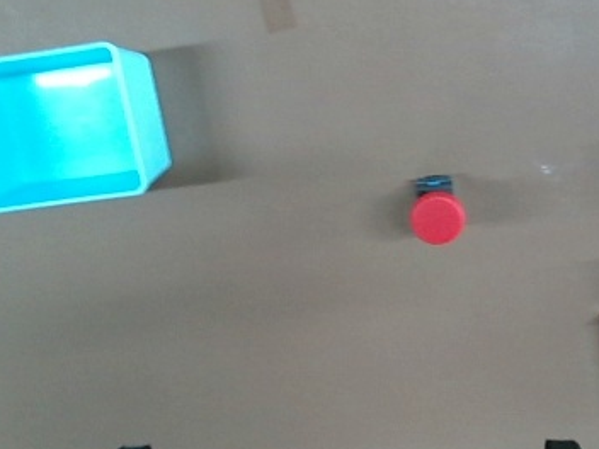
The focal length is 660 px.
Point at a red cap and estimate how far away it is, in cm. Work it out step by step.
Location: (436, 211)
Edges: (410, 218), (465, 218)
Span in pixels = 465 - 410 = 55 px
Physical span: about 3.9 cm
Distance from the camera = focal length * physical span / span in pixels = 660 * 3.9 / 55 = 46.8 cm
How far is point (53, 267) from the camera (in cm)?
57.3
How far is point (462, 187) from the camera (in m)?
0.541
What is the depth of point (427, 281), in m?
0.563
